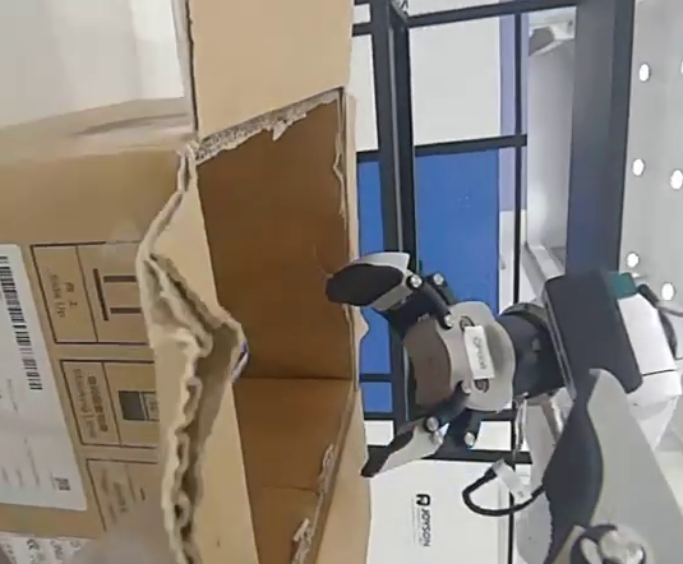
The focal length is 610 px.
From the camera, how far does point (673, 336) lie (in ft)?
1.563

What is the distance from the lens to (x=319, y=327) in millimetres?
537

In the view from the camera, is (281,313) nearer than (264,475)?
No

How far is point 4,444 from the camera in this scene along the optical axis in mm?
206

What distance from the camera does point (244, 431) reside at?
1.493ft

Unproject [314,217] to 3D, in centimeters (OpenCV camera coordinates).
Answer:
(-2.2, -5.2, 50.5)

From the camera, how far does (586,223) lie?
1087mm

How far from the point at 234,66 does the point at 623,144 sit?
2.944 ft

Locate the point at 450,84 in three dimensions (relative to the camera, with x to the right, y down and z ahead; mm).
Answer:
(506, -923, 3037)

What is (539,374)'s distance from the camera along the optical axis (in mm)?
412

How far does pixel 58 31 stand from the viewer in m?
0.369

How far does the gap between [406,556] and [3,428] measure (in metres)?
3.816

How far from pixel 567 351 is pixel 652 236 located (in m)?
6.528

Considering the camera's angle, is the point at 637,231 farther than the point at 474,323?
Yes

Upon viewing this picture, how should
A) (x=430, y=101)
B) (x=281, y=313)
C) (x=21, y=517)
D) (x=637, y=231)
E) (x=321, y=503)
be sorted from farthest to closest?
(x=637, y=231), (x=430, y=101), (x=281, y=313), (x=321, y=503), (x=21, y=517)

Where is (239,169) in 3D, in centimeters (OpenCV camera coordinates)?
(-8.2, -9.1, 50.0)

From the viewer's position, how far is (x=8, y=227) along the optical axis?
177 millimetres

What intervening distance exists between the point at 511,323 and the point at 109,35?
0.340 meters

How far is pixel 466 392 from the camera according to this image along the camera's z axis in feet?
1.252

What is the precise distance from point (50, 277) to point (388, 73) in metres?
0.881

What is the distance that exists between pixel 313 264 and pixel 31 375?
0.338 metres

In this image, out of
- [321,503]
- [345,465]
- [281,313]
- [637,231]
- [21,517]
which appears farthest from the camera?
[637,231]

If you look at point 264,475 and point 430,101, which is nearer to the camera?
point 264,475
